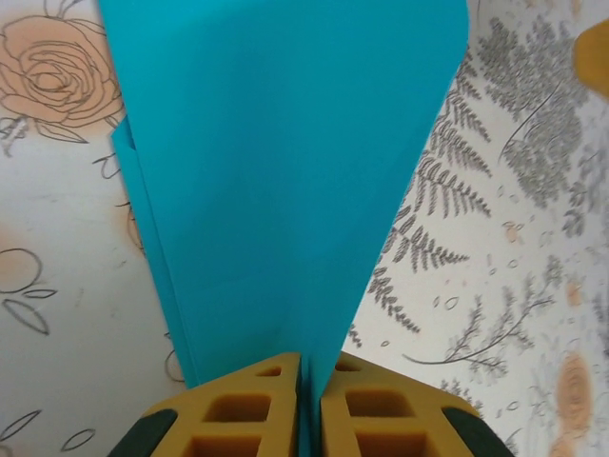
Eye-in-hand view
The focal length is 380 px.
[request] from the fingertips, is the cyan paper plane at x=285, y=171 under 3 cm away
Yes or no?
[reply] No
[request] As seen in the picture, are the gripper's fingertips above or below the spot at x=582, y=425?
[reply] Above
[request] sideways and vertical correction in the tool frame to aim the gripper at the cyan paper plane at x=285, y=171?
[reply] Left 0.6 cm / up 4.1 cm
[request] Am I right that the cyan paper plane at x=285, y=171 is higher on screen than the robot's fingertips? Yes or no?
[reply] Yes
